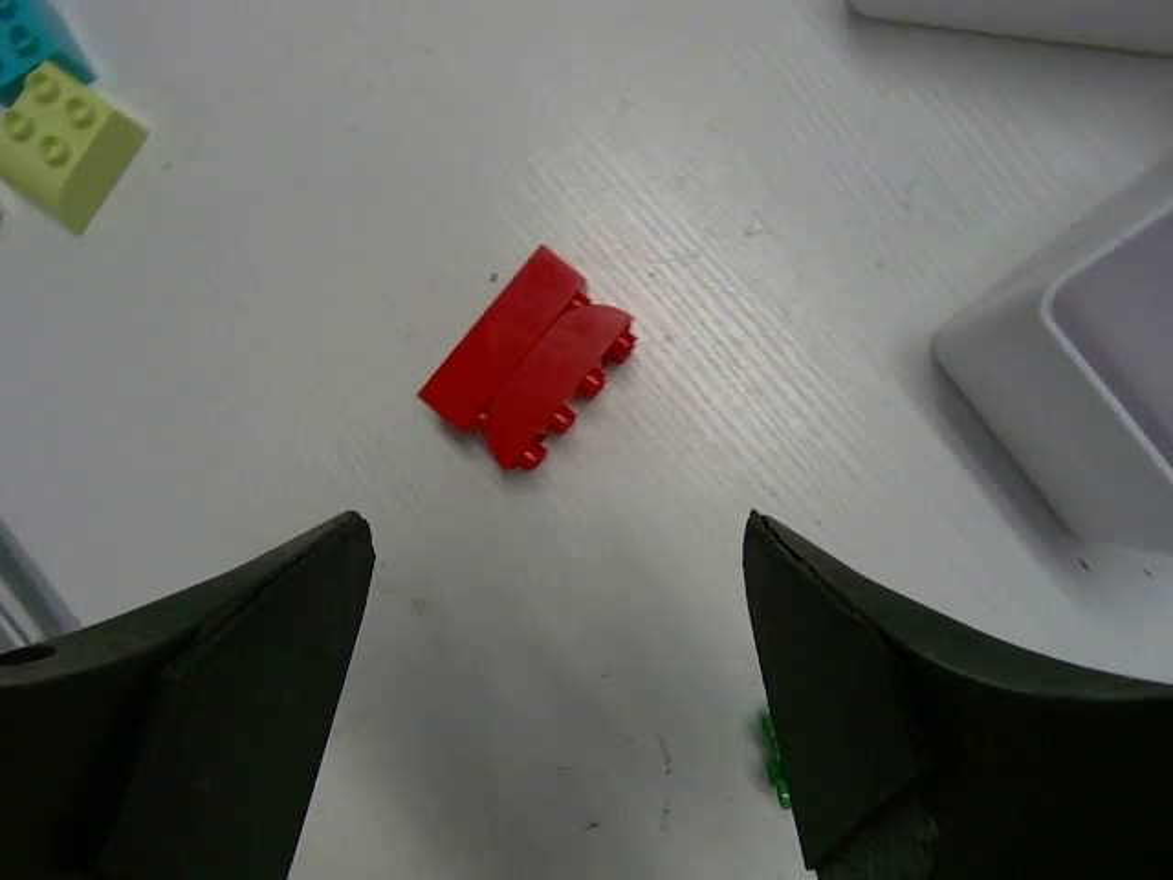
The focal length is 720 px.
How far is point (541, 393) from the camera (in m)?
0.228
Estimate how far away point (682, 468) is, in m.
0.257
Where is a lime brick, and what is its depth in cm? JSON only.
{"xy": [66, 142], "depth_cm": 24.9}
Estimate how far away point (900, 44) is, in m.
0.255
